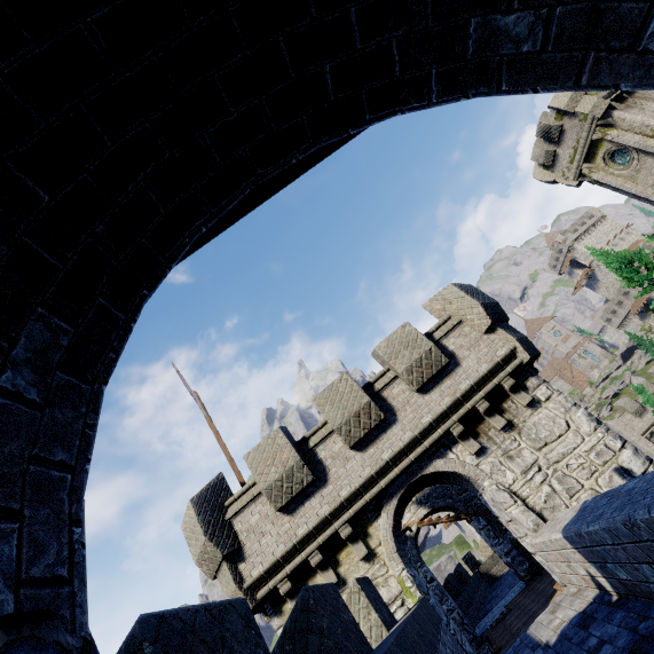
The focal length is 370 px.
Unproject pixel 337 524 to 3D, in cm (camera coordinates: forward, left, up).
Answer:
(962, -28, -514)

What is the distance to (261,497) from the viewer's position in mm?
10431

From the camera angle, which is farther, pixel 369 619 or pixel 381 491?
pixel 381 491

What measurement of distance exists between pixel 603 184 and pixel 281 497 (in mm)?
34424

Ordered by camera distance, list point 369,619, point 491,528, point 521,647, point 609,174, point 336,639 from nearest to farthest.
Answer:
1. point 336,639
2. point 369,619
3. point 521,647
4. point 491,528
5. point 609,174

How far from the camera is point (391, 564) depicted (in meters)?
9.15

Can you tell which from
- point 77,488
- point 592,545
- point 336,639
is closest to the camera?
point 77,488

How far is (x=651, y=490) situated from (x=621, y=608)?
2922 mm

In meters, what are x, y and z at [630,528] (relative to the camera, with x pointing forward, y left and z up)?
(3.92, -3.22, -2.13)

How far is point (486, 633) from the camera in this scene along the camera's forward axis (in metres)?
14.0

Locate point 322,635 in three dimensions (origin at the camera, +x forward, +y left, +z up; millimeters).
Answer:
(4282, 48, -3565)

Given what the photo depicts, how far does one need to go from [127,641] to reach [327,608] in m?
3.34

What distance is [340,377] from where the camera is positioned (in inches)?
438

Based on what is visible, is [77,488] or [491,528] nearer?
[77,488]

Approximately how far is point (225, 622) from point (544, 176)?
126ft

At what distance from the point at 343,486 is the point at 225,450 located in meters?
4.64

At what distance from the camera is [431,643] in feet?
17.7

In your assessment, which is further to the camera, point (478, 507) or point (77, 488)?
point (478, 507)

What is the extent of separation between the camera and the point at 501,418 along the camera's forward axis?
33.2 feet

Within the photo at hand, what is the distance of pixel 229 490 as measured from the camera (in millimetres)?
11046

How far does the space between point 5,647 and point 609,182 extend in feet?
123

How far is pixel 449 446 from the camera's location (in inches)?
403

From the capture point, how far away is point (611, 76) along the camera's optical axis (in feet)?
5.21
